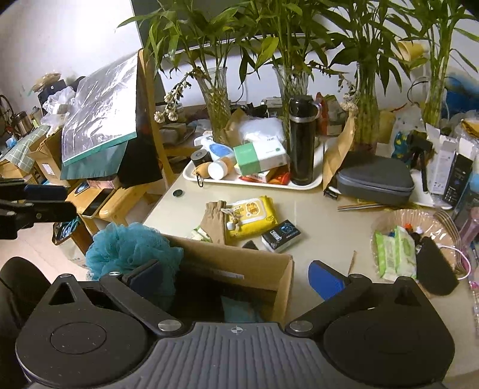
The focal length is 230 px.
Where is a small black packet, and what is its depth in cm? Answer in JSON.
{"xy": [281, 235], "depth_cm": 46.6}
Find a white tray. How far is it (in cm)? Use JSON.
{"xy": [229, 180], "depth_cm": 66.5}
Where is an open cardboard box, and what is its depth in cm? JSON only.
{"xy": [236, 260], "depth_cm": 30.3}
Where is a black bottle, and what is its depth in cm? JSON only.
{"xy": [302, 137], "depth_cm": 50.6}
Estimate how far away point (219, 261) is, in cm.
31.3
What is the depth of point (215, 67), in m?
0.606
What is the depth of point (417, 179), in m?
0.530
